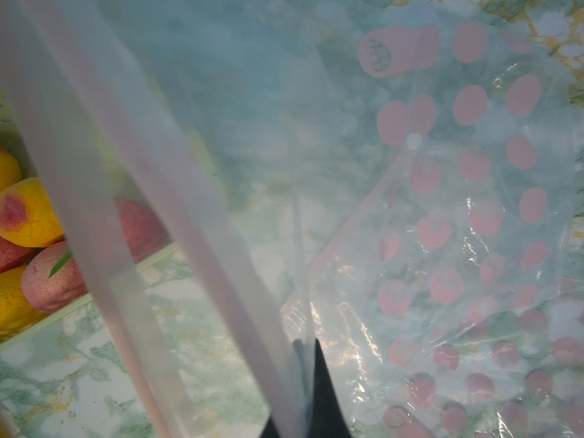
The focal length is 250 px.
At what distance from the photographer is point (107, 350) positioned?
0.27 metres

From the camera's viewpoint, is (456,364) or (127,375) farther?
(127,375)

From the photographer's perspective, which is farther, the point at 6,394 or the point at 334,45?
the point at 6,394

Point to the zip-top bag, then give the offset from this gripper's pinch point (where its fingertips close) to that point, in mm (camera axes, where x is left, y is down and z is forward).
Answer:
[463,227], offset (-171, -41, 150)

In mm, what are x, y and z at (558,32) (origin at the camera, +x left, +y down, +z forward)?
(-267, -175, 236)

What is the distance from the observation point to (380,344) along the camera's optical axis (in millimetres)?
254

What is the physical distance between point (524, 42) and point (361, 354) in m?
0.34

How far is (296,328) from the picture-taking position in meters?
0.26

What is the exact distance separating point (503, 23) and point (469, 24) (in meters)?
0.03

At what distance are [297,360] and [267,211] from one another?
188 millimetres

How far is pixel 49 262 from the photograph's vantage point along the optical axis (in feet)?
0.72

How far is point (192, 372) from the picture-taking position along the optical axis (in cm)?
26.9

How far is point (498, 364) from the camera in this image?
246 mm

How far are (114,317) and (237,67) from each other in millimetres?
281

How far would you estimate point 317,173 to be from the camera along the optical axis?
0.837 ft

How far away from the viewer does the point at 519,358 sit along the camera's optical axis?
244mm

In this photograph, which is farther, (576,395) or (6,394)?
(6,394)

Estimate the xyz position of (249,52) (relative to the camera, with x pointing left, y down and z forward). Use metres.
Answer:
(0.044, -0.165, 0.258)
